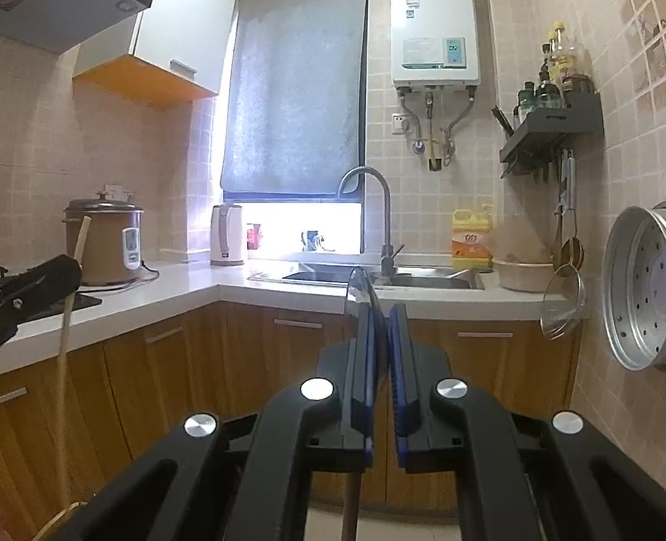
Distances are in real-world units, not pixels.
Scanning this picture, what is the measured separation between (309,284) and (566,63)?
0.941 metres

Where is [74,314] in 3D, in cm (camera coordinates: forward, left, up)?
(65.3, 55.2, -11.0)

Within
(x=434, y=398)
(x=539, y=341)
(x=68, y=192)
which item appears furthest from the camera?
(x=68, y=192)

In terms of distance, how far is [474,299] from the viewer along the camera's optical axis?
0.882 meters

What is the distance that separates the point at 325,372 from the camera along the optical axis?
94 millimetres

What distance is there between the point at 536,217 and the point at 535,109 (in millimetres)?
516

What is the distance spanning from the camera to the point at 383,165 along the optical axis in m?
1.467

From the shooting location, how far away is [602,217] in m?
0.690

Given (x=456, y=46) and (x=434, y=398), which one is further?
(x=456, y=46)

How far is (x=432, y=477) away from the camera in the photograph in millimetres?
995

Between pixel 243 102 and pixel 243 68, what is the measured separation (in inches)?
7.27

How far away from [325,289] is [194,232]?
78.4cm

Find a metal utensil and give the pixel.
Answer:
(360, 300)

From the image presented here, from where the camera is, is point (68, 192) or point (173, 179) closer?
point (68, 192)

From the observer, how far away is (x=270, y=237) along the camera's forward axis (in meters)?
1.696

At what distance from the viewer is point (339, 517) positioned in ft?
3.645

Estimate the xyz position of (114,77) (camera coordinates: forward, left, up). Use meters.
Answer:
(1.036, 0.809, 0.643)

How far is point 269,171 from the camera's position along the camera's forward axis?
1.615 meters
